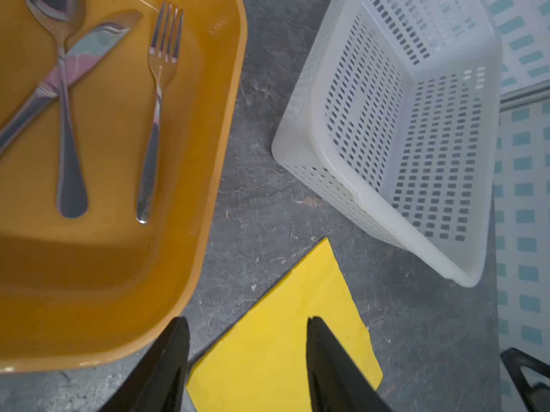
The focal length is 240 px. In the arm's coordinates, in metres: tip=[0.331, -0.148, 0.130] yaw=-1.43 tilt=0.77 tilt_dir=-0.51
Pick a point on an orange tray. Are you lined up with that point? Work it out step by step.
Orange tray: pixel (26, 290)
Going straight down, the gripper lands at: (195, 298)
Offset right in the picture ≈ -0.088 m
Offset up in the picture ≈ 0.002 m
Picture right, in the arm's axes = (cos(yaw), sin(yaw)) = (cos(-1.43), sin(-1.43)) = (0.140, -0.990)
Picture up, in the arm's axes = (-sin(yaw), cos(yaw)) = (0.990, 0.140)
Move = offset right × picture right + offset up × picture up = -0.088 × (0.140, -0.990) + 0.002 × (0.990, 0.140) = (-0.010, 0.087) m
New position = tip + move = (0.331, -0.148) + (-0.010, 0.087) = (0.321, -0.061) m
Length of the move = √((-0.010)² + 0.087²) = 0.088 m
Lined up (within 0.02 m)? 0.088 ≥ 0.02, so no
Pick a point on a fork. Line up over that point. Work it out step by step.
Fork: pixel (163, 58)
Going straight down, the gripper lands at: (195, 298)
Offset right in the picture ≈ -0.012 m
Offset up in the picture ≈ 0.171 m
Picture right, in the arm's axes = (cos(yaw), sin(yaw)) = (cos(-1.43), sin(-1.43)) = (0.140, -0.990)
Picture up, in the arm's axes = (-sin(yaw), cos(yaw)) = (0.990, 0.140)
Move = offset right × picture right + offset up × picture up = -0.012 × (0.140, -0.990) + 0.171 × (0.990, 0.140) = (0.168, 0.036) m
New position = tip + move = (0.331, -0.148) + (0.168, 0.036) = (0.499, -0.112) m
Length of the move = √(0.168² + 0.036²) = 0.172 m
Already lined up (within 0.02 m)? 0.172 ≥ 0.02, so no
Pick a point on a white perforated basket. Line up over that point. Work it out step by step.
White perforated basket: pixel (386, 134)
Going straight down, the gripper lands at: (195, 298)
Offset right in the picture ≈ 0.306 m
Offset up in the picture ≈ 0.165 m
Picture right, in the arm's axes = (cos(yaw), sin(yaw)) = (cos(-1.43), sin(-1.43)) = (0.140, -0.990)
Picture up, in the arm's axes = (-sin(yaw), cos(yaw)) = (0.990, 0.140)
Move = offset right × picture right + offset up × picture up = 0.306 × (0.140, -0.990) + 0.165 × (0.990, 0.140) = (0.206, -0.280) m
New position = tip + move = (0.331, -0.148) + (0.206, -0.280) = (0.537, -0.428) m
Length of the move = √(0.206² + (-0.280)²) = 0.348 m
Already lined up (within 0.02 m)? 0.348 ≥ 0.02, so no
